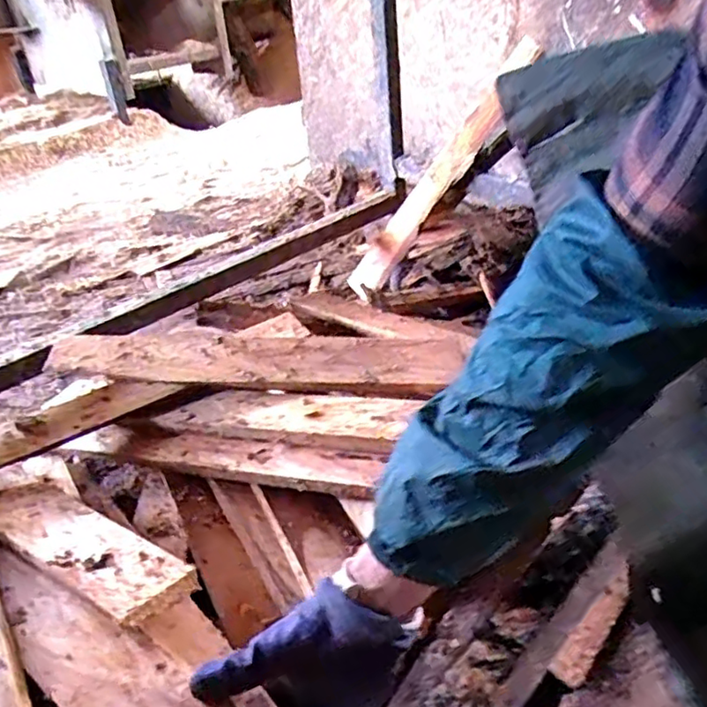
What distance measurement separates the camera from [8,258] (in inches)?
59.56

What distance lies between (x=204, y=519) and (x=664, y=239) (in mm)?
531

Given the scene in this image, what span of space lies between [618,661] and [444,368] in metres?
0.344

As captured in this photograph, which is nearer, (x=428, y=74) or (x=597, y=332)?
(x=597, y=332)

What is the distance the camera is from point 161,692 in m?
0.427

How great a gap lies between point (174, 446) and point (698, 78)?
598 millimetres

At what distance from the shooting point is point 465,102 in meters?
1.328

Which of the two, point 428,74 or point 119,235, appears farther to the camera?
point 119,235

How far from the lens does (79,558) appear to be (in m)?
0.534

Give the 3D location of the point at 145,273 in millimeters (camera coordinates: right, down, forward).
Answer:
(-460, -176, 1345)

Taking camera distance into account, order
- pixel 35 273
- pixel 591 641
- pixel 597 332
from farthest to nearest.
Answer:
pixel 35 273 → pixel 591 641 → pixel 597 332

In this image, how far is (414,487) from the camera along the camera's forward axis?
372 mm

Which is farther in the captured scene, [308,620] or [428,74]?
[428,74]

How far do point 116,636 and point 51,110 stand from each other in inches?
101.03

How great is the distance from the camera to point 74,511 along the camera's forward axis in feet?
2.004

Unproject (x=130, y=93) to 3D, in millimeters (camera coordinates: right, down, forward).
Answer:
(-909, -1060, 2480)

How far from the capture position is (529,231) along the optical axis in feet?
3.736

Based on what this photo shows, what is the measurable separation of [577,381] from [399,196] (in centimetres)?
83.5

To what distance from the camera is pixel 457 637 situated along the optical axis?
1.699 feet

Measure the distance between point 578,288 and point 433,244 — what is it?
946mm

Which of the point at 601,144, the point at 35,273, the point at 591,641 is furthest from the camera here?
the point at 35,273

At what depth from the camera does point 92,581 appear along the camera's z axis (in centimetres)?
50.4

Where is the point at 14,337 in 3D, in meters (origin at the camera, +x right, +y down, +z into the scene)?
(-0.652, -0.031, 1.171)
